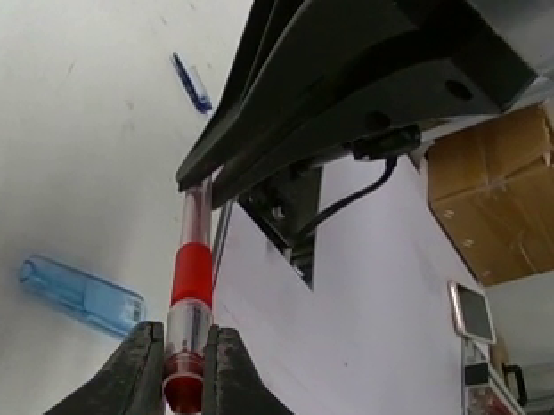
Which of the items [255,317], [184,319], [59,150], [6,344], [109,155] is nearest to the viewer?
[184,319]

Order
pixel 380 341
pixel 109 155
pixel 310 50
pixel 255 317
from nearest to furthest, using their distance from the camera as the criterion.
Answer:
pixel 310 50, pixel 109 155, pixel 255 317, pixel 380 341

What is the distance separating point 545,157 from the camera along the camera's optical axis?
2.965 ft

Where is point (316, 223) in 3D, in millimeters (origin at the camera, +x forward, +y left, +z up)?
(613, -33, -15)

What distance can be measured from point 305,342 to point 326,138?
385mm

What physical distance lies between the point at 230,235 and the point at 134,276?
11.8 centimetres

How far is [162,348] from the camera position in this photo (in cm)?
13.0

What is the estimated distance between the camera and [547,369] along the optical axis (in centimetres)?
264.2

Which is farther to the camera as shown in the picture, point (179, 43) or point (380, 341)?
point (380, 341)

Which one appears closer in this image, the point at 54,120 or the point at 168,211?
the point at 54,120

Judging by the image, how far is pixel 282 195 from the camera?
1.968 feet

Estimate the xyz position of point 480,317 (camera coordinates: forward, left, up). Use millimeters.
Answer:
(1011, -286, -158)

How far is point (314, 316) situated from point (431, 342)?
294 mm

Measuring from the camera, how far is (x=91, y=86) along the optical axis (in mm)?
438

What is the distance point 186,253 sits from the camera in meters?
0.187

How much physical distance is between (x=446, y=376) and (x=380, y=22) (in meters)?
0.758

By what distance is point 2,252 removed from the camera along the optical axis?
33.9 cm

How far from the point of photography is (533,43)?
11.5cm

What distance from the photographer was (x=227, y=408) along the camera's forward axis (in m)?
0.094

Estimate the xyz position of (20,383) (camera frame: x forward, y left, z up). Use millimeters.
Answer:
(323, 124, -85)

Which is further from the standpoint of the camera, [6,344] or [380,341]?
[380,341]

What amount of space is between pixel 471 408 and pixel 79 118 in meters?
0.666

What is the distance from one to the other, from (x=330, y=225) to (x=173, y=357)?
555mm
